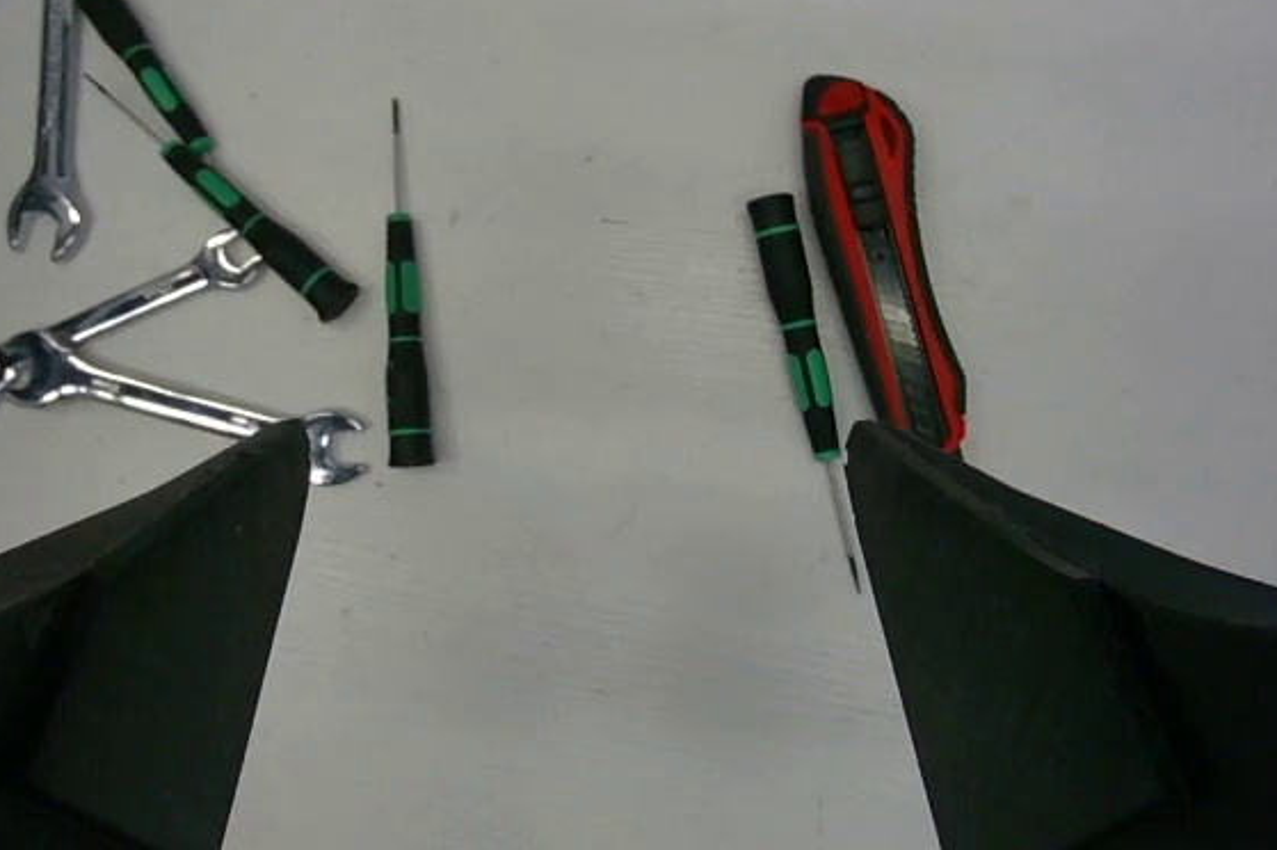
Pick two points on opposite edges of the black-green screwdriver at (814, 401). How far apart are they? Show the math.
Actual size ~ 14.5 cm
Edges: (768, 195), (857, 589)
Size in the image = sqrt((857 - 768)**2 + (589 - 195)**2) = 404 px
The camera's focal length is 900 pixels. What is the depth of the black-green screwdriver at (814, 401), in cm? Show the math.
Distance = focal length * actual size / size in the image = 900 * 14.5 / 404 = 32.3 cm
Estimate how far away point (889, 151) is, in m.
0.32
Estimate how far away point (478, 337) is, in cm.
34.7
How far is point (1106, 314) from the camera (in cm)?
32.2
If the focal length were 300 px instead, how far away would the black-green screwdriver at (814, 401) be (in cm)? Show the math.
Distance = focal length * actual size / size in the image = 300 * 14.5 / 404 = 10.8 cm
